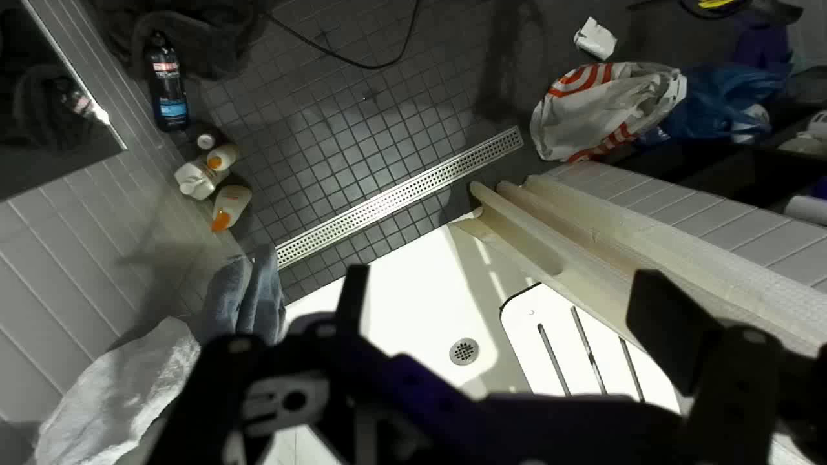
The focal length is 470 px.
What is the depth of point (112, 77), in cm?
97.9
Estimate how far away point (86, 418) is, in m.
0.49
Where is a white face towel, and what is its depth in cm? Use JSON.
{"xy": [99, 402], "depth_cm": 49.4}
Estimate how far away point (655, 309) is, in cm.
14.4
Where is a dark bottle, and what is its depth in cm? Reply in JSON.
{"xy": [168, 94], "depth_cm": 109.7}
